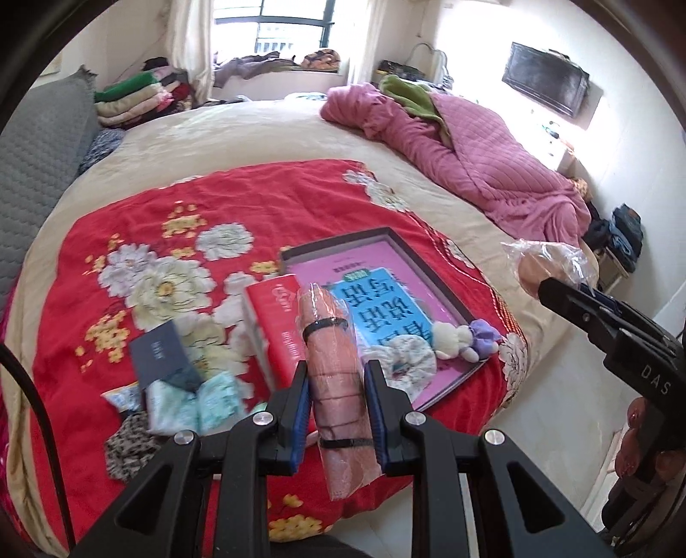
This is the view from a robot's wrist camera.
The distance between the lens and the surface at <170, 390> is 9 in.
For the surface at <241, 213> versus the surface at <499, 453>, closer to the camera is the surface at <499, 453>.
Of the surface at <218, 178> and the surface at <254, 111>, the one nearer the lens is the surface at <218, 178>.
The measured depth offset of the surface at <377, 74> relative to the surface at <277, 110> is 42 in.
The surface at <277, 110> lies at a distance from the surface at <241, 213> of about 41 in.
